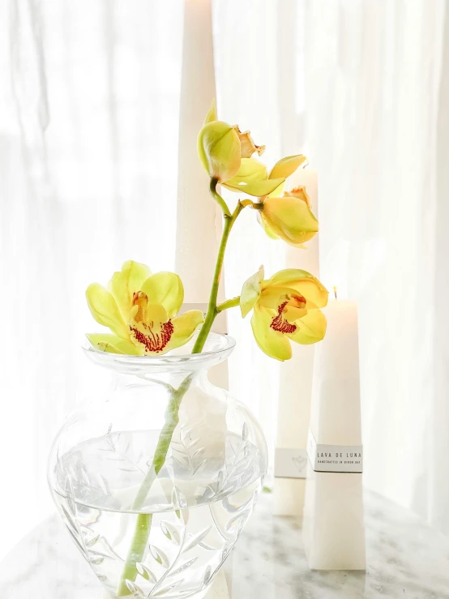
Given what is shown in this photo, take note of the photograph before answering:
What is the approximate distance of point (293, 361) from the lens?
0.62 metres

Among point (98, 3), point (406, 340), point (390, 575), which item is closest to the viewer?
point (390, 575)

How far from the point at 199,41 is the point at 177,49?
21 centimetres

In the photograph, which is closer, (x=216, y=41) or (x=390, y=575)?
(x=390, y=575)

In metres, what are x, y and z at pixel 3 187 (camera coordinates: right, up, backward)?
(-0.28, 0.14, -0.72)

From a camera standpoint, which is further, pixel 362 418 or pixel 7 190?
pixel 362 418

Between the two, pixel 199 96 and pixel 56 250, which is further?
pixel 56 250

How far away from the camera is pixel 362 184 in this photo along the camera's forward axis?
2.61 feet

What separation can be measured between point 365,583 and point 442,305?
1.44 feet

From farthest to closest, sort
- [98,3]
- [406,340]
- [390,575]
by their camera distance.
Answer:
[406,340]
[98,3]
[390,575]

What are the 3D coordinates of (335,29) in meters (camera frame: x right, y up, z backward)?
(0.15, 0.35, -0.76)

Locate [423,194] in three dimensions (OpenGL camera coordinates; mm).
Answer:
(278, 146, -806)

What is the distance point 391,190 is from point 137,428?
543 mm

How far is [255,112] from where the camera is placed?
0.76 meters

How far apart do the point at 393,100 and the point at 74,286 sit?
499mm

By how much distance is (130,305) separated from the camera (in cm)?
39

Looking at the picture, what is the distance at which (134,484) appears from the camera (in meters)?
0.41

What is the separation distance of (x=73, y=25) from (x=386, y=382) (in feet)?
2.13

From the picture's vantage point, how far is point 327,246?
813 mm

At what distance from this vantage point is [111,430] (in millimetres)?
430

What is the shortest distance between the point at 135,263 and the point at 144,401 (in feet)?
0.34

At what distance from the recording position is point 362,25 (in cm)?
76

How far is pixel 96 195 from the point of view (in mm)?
756
